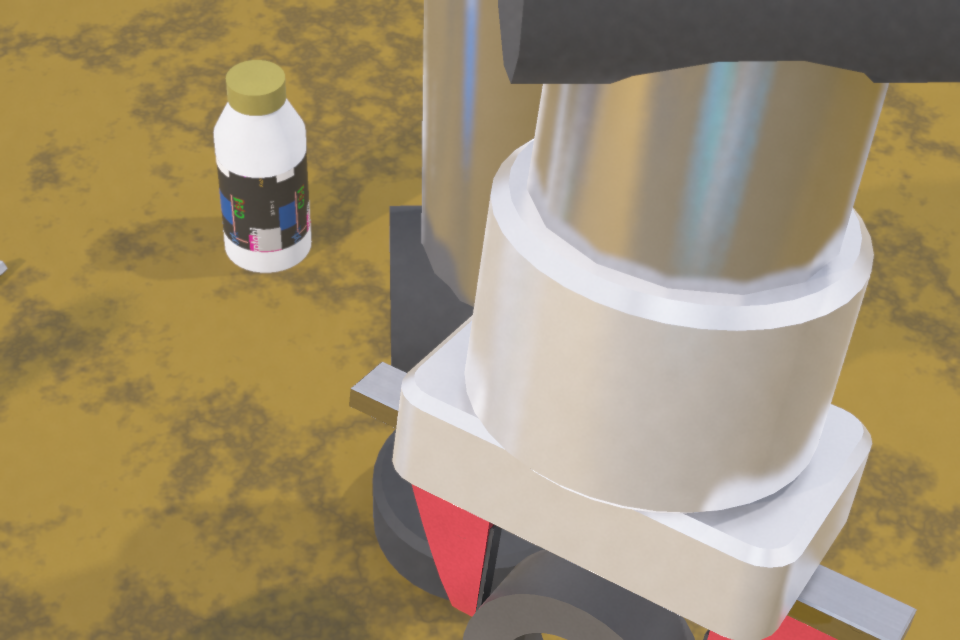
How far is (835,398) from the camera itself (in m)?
0.874

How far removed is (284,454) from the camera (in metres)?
0.836

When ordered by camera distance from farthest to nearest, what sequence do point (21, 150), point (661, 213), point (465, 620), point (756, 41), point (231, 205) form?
point (21, 150), point (231, 205), point (465, 620), point (661, 213), point (756, 41)

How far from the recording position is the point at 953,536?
0.813 meters

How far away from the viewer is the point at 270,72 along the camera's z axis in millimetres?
867

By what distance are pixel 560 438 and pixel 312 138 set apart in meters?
0.717

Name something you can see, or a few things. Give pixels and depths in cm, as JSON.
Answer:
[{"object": "bottle", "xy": [262, 171], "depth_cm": 87.7}]

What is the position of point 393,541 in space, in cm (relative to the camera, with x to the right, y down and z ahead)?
(-3.9, 10.0, 77.1)

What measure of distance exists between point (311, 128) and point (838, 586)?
0.713 metres

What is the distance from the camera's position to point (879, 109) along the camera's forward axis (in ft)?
0.966

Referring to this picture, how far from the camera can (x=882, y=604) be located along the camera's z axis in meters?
0.344

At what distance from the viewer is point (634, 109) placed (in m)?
0.281

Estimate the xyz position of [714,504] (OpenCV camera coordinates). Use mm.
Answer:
(44, 35, 318)

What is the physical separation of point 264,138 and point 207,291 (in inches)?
3.85

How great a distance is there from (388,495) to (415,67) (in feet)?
1.224

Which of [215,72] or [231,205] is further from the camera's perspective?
[215,72]

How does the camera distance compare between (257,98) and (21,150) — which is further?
(21,150)

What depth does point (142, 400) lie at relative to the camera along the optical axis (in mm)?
858
